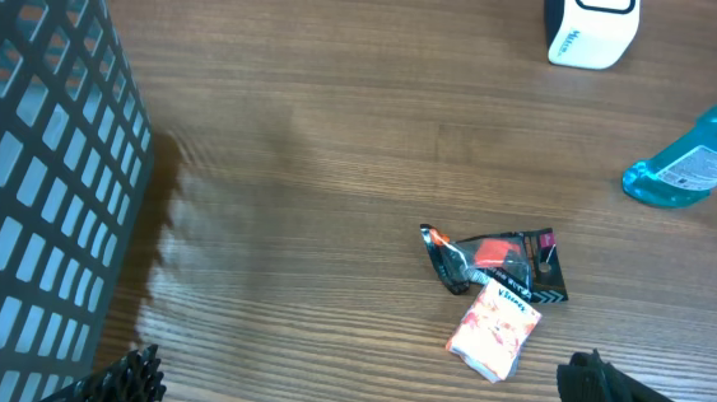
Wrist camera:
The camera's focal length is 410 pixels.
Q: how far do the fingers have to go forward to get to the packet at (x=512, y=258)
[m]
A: 0.262
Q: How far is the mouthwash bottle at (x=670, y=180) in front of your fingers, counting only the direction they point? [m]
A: 0.315
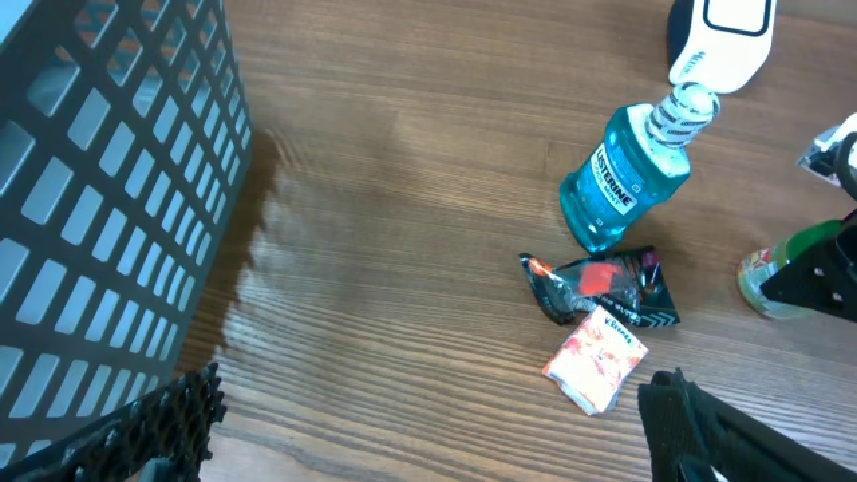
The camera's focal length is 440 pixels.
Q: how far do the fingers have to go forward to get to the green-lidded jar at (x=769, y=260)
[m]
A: 0.262
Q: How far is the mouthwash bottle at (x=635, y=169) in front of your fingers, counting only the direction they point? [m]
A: 0.237
